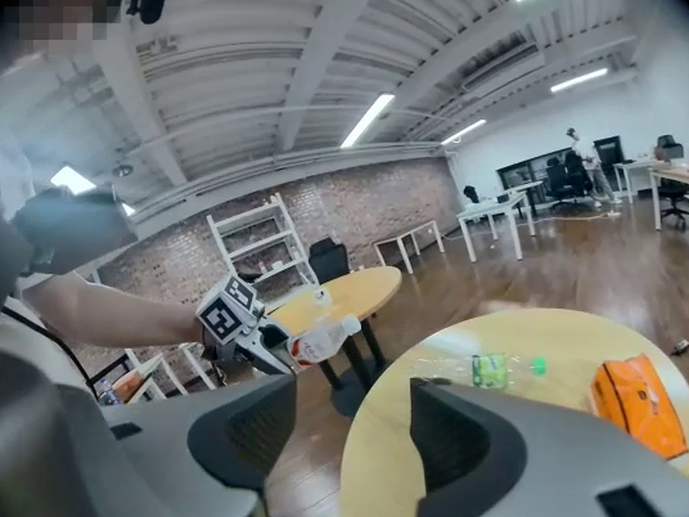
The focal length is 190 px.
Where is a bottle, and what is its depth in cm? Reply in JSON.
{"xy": [320, 342], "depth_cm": 30.7}
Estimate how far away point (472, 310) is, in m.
1.619
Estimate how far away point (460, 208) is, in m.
5.527
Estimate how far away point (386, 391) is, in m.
0.373
